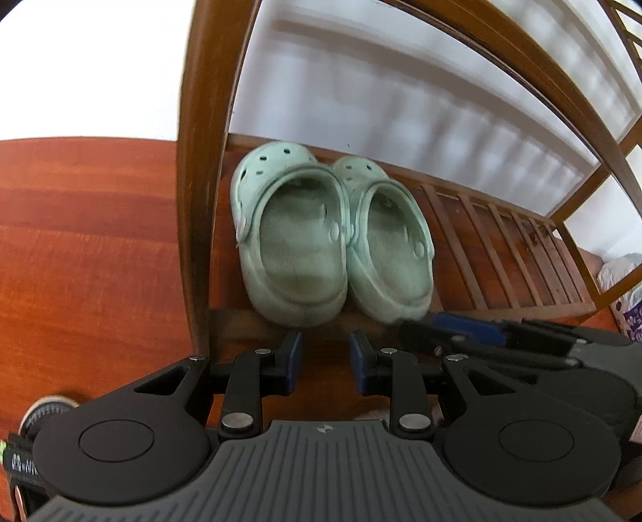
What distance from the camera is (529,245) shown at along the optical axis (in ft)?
1.41

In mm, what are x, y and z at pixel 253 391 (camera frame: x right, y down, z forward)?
(-20, 34, 75)

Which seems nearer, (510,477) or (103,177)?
(510,477)

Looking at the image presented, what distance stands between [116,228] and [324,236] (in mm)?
214

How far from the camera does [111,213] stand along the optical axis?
0.828ft

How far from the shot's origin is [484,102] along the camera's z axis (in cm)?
34.1

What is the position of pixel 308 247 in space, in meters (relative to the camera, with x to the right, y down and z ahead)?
(-0.014, -0.012, 0.205)

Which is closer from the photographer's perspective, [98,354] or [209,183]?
[209,183]

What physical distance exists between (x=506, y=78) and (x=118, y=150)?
0.53 metres

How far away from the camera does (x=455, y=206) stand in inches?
17.85

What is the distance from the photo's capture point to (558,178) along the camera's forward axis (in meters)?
0.47

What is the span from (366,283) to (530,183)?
49.2 cm

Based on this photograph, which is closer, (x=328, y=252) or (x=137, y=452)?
(x=137, y=452)

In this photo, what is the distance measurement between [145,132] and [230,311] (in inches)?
12.14

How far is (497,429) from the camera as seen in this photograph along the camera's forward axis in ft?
0.18

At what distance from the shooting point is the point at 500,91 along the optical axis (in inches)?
12.59

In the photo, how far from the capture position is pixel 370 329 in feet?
0.69

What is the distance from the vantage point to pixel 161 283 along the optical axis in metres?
0.24

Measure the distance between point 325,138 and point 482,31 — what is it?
0.35 m

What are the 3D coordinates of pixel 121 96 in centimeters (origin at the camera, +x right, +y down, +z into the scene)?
(-26.2, -21.2, 26.9)

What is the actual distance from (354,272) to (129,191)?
0.26m

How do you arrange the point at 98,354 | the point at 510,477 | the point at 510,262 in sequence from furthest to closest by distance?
the point at 510,262 > the point at 98,354 > the point at 510,477

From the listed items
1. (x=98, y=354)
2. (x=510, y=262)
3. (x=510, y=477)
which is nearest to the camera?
(x=510, y=477)
